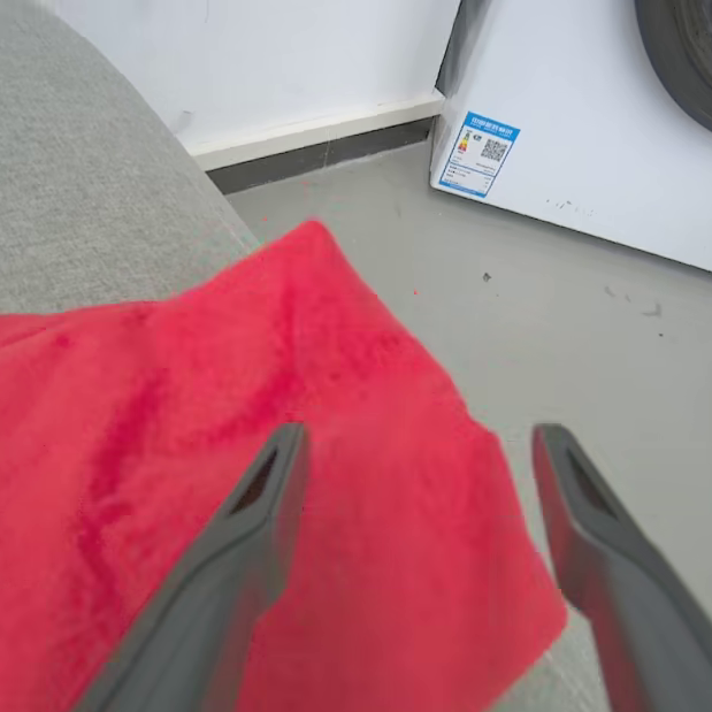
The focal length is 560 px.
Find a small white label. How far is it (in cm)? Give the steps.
Location: (483, 142)
Edges: (464, 191), (493, 121)
Apparent span = sqrt((493 - 464)^2 + (191 - 121)^2) = 76 px
True span: about 9.3 cm
Distance from the camera = focal length * true span / apparent span = 560 * 9.3 / 76 = 68.5 cm
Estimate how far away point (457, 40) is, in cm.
67.9
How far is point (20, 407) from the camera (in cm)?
13.0
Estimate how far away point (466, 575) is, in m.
0.141
